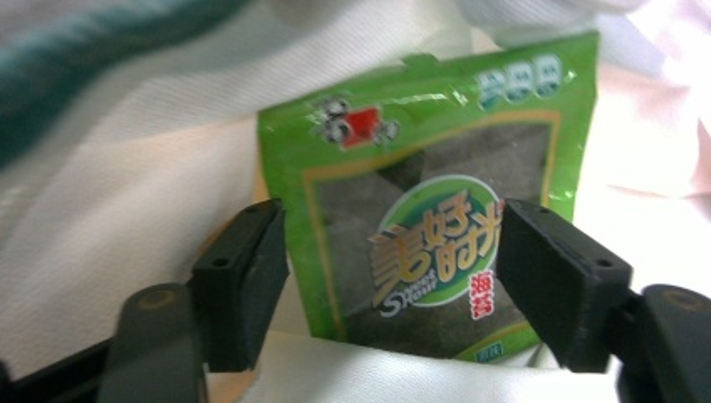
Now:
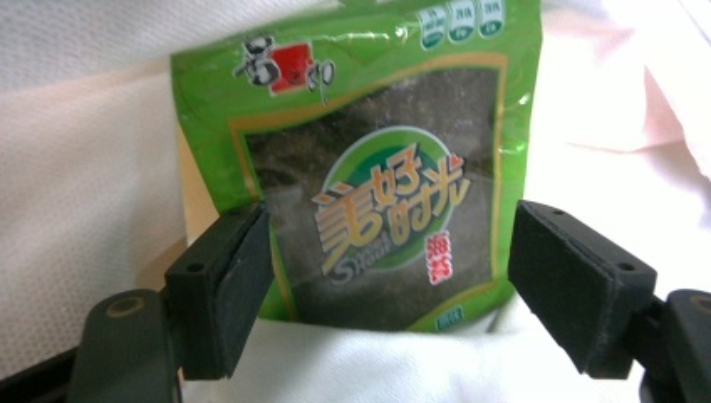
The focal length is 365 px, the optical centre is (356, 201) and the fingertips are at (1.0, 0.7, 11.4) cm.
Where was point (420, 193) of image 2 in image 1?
[467, 235]
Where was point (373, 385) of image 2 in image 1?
out of view
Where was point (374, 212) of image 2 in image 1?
[424, 251]
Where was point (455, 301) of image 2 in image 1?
[495, 337]
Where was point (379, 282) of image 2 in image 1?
[424, 316]
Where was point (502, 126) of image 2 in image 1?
[552, 175]
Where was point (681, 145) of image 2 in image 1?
out of view
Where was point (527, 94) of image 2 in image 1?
[578, 146]
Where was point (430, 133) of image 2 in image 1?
[480, 181]
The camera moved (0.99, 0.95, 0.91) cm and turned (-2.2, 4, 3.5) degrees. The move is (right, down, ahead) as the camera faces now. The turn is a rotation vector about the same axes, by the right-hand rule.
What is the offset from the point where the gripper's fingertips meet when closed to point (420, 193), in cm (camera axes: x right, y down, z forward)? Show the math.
Same point in image 1: (467, 235)
Lens distortion: small
Corrected for the turn = (467, 235) rotated by (2.2, -4, -3.5) degrees = (441, 214)
Parallax in x = 441 − 420 = 21 px
Pixels from centre = 441 − 356 = 85 px
Depth = (focal length × move right − pixels from centre × move ahead) ÷ parallax = (365 × 0.99 − 85 × 0.91) ÷ 21 = (361.35 − 77.35) ÷ 21 = 284 ÷ 21 = 13.5 cm
Right of the camera = (x − centre x) × depth ÷ focal length = (420 − 356) × 13.5 ÷ 365 = 2.4 cm
Down from the camera = (y − centre y) × depth ÷ focal length = (193 − 201) × 13.5 ÷ 365 = -0.3 cm
From the fingertips = (right, down, depth) − fingertips = (2.4, -0.3, 13.5) − (1.0, 0.7, 11.4) = (1.4, -1.0, 2.1) cm
If I closed now, would that point be between the fingertips? no
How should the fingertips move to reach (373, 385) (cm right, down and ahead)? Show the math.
Same point in image 1: out of view, so can't triangulate
Depth by eye ≈ 12.7 cm
Right of the camera = (x − centre x) × depth ÷ focal length = (373 − 356) × 12.7 ÷ 365 = 0.6 cm
Down from the camera = (y − centre y) × depth ÷ focal length = (385 − 201) × 12.7 ÷ 365 = 6.4 cm
From the fingertips = (right, down, depth) − fingertips = (0.6, 6.4, 12.7) − (1.0, 0.7, 11.4) = (-0.4, 5.7, 1.3) cm
If I closed now, would that point be between the fingertips? no
